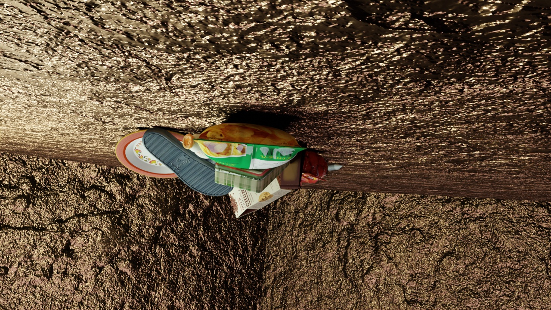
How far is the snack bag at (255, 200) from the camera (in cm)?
127.3
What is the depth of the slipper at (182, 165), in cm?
101.7
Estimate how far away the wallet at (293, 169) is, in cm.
99.1
